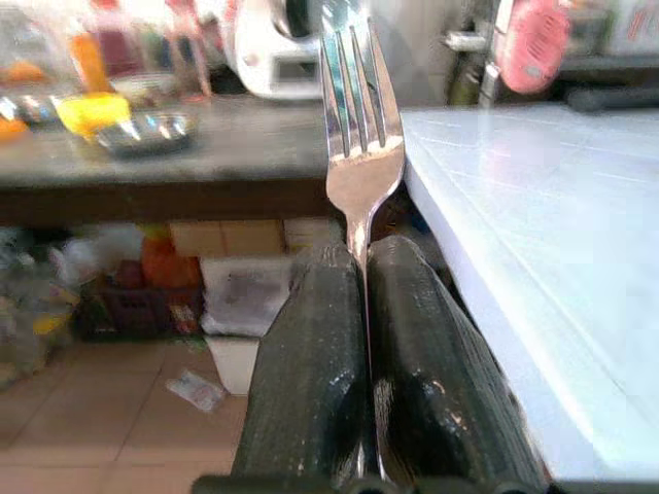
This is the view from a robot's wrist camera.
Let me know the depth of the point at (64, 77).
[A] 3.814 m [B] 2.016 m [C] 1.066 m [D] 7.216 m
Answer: C
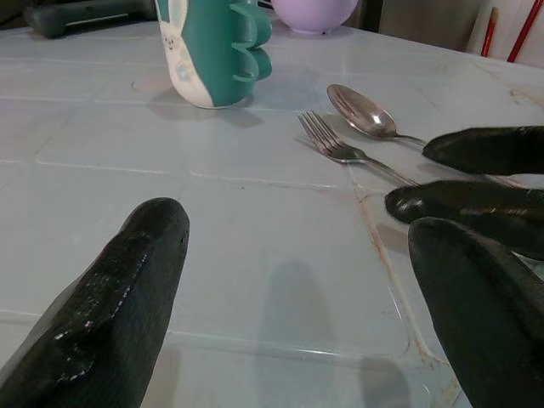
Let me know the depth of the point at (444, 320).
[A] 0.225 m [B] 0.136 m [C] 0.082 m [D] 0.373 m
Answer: C
